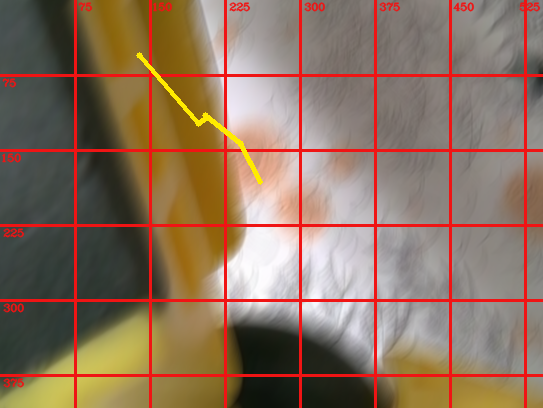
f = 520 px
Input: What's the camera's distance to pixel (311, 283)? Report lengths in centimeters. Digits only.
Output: 29.1
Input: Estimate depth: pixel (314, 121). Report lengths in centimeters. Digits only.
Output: 30.9
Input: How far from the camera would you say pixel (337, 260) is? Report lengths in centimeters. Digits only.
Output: 29.5
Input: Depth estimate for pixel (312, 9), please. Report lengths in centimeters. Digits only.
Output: 32.3
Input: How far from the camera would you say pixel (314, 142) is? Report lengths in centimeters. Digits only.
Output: 30.7
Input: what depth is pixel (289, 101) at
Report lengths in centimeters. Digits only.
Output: 31.0
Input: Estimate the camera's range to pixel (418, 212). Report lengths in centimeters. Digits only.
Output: 30.6
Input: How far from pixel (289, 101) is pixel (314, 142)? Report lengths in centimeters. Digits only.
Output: 2.9
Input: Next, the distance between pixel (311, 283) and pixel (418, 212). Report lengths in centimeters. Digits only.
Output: 7.6
